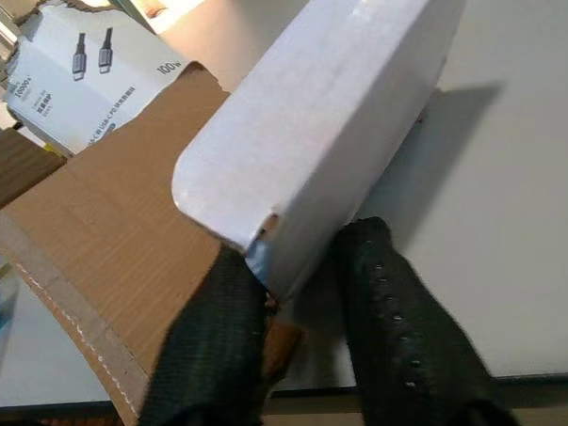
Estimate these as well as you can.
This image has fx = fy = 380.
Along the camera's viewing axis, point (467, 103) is 12.9 cm out.
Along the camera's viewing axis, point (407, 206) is 11.3 cm out.
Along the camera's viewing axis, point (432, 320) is 6.2 cm out.
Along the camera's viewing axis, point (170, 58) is 22.6 cm out.
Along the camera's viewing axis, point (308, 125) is 7.2 cm out.
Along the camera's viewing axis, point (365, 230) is 8.7 cm out.
